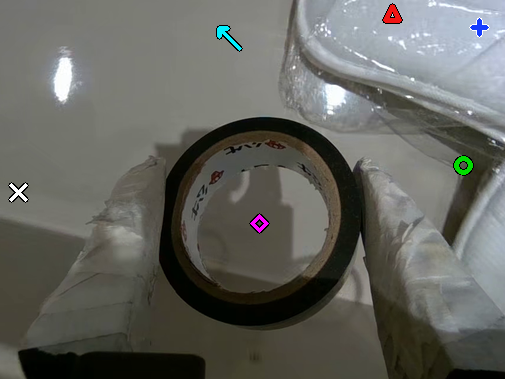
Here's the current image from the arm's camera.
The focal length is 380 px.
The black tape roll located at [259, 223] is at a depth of 299 mm.
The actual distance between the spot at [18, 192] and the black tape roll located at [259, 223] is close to 201 mm.
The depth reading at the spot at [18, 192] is 307 mm.
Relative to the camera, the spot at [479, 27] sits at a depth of 206 mm.
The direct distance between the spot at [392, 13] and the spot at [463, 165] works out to 123 mm.
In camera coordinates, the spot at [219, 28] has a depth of 276 mm.
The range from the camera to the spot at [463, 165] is 281 mm.
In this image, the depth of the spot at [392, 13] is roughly 224 mm.
